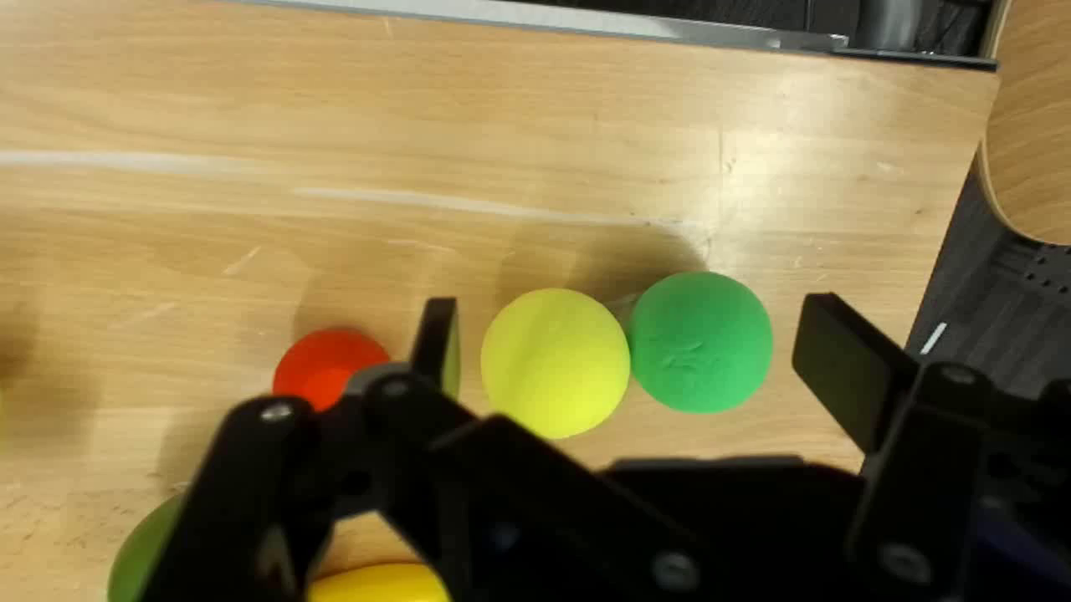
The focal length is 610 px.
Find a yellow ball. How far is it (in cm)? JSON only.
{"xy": [556, 364], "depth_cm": 23.4}
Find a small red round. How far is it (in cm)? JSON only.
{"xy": [328, 364], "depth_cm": 23.4}
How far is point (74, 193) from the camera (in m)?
0.23
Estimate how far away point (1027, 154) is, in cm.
40.1
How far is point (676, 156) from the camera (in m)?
0.26
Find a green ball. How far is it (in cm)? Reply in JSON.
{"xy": [702, 343], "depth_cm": 23.8}
